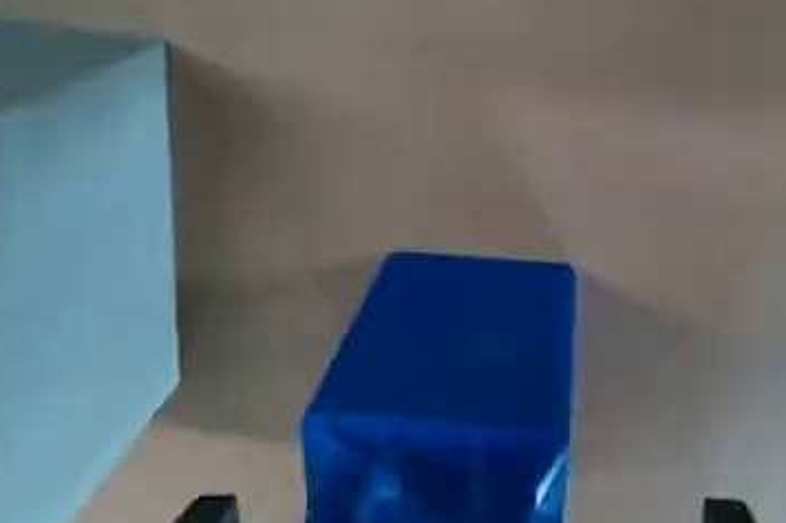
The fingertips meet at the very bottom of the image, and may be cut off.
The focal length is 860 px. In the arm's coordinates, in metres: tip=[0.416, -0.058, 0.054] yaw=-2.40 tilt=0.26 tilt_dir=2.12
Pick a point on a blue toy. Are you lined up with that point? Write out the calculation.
Blue toy: at (438, 460)
Where the gripper would land: (475, 517)
Gap right in the picture ≈ -0.004 m
Gap up in the picture ≈ 0.022 m
Picture right, in the arm's axes = (cos(yaw), sin(yaw)) = (cos(-2.40), sin(-2.40)) = (-0.737, -0.675)
Picture up, in the arm's axes = (-sin(yaw), cos(yaw)) = (0.675, -0.737)
Move = gap right × picture right + gap up × picture up = -0.004 × (-0.737, -0.675) + 0.022 × (0.675, -0.737) = (0.018, -0.014) m
New position = tip + move = (0.416, -0.058) + (0.018, -0.014) = (0.434, -0.072) m
Length of the move = √(0.018² + (-0.014)²) = 0.023 m
Lined up (within 0.02 m)? 0.023 ≥ 0.02, so no
